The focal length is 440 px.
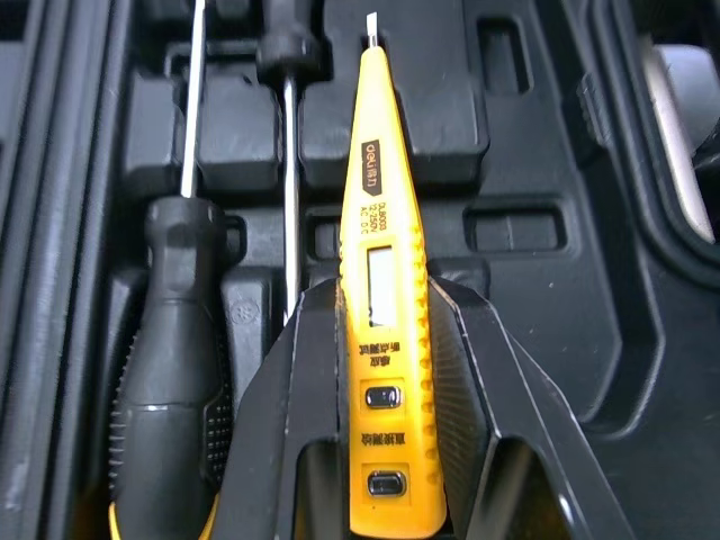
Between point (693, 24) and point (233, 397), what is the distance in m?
0.164

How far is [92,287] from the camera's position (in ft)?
0.314

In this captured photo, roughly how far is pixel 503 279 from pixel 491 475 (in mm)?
68

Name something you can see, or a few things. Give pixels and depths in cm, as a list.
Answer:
- yellow tester pen [388, 326]: 8.9 cm

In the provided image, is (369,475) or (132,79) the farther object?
(132,79)

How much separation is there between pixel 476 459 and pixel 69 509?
77 millimetres

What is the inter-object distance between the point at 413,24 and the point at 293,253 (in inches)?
2.87

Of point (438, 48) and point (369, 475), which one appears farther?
point (438, 48)

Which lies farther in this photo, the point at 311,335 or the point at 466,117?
the point at 466,117

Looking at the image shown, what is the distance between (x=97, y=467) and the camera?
8.9 centimetres

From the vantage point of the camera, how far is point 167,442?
0.276 feet

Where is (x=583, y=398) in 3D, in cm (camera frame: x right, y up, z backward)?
(5.6, -3.3, -11.0)

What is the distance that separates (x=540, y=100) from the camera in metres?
0.130

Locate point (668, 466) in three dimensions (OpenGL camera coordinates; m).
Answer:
(0.072, -0.046, -0.100)

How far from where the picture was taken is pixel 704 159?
117 mm

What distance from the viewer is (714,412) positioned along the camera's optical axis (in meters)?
0.103

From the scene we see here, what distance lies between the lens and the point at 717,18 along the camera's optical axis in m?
0.122

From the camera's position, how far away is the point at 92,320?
3.70 inches
